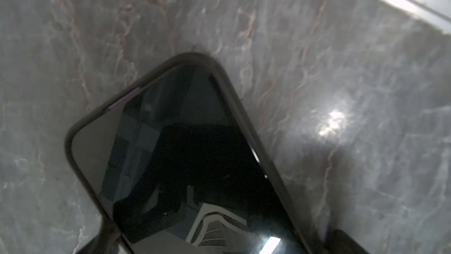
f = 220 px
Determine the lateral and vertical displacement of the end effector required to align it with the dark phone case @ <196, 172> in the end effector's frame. 1.0 cm left; 2.7 cm up.
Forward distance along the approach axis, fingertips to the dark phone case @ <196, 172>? 0.9 cm.
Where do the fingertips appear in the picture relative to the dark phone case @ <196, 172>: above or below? Below.
